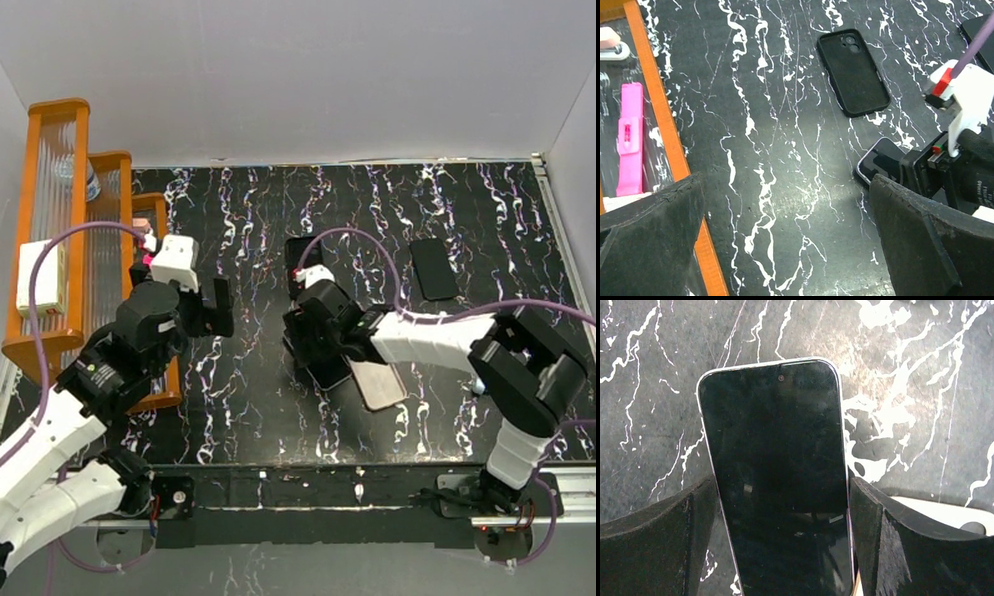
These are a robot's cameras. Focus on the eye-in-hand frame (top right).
Input: Looking down the gripper's axis, how far ahead of the tips is the black case at <853, 72>? Answer in centimeters. Answer in JSON.
Output: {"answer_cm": 28.7}
Input: What's the lateral misalignment of the black case at <853, 72> relative to the jaws? Answer in centimeters. Answer in JSON. Positive means right.
Output: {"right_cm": 10.1}
